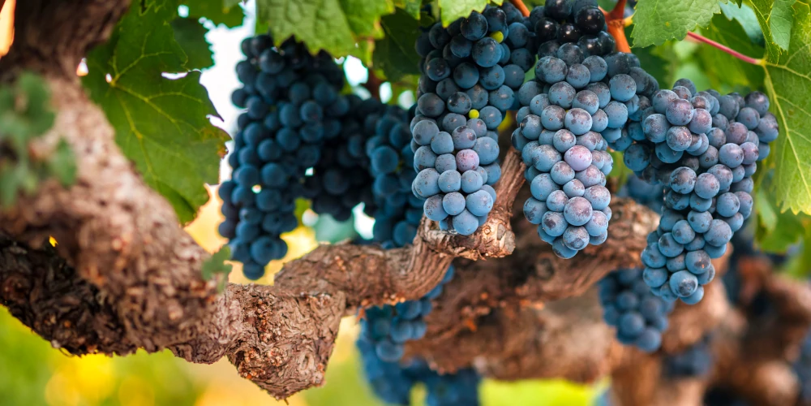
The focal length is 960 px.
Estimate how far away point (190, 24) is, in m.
0.762
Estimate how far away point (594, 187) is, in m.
0.610
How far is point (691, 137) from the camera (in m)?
0.630
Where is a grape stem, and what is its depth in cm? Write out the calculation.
Position in the image: (724, 49)
Edge pixels: (687, 32), (762, 64)
Apparent size = sqrt((762 - 687)^2 + (64 - 32)^2) = 82 px
Actual size ≈ 6.0 cm
Distance = focal length * actual size / apparent size = 960 * 6.0 / 82 = 70.2 cm
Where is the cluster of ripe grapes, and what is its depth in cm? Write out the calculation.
Position in the image: (575, 131)
Edge pixels: (558, 255), (594, 6)
Apparent size = sqrt((594 - 558)^2 + (255 - 6)^2) = 252 px
Actual size ≈ 16.3 cm
Distance = focal length * actual size / apparent size = 960 * 16.3 / 252 = 62.1 cm
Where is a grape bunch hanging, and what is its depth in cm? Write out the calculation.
Position in the image: (697, 179)
Edge pixels: (675, 299), (713, 91)
Apparent size = sqrt((713 - 675)^2 + (299 - 91)^2) = 211 px
Actual size ≈ 14.5 cm
Distance = focal length * actual size / apparent size = 960 * 14.5 / 211 = 66.0 cm
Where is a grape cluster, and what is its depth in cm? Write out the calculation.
Position in the image: (276, 144)
Edge pixels: (247, 275), (298, 44)
Apparent size = sqrt((298 - 247)^2 + (275 - 44)^2) = 237 px
Actual size ≈ 19.6 cm
Distance = focal length * actual size / apparent size = 960 * 19.6 / 237 = 79.4 cm
